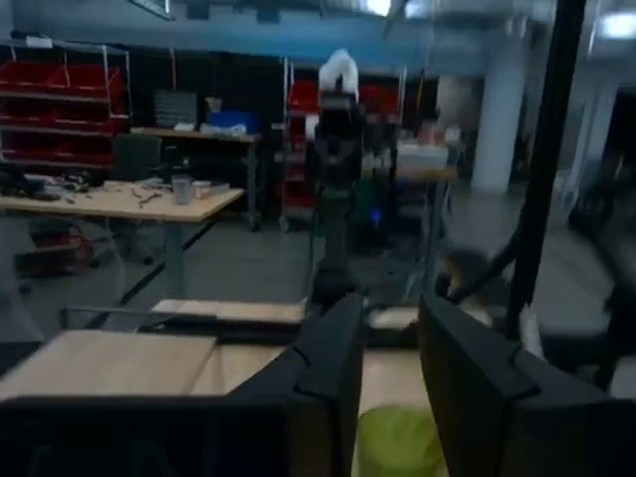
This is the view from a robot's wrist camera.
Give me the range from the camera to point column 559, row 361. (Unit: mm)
825

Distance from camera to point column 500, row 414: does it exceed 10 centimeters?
no

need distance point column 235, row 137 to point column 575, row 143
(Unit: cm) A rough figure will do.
409

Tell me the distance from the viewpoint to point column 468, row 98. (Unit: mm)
5160

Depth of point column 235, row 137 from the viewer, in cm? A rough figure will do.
433

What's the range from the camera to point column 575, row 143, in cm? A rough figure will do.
505

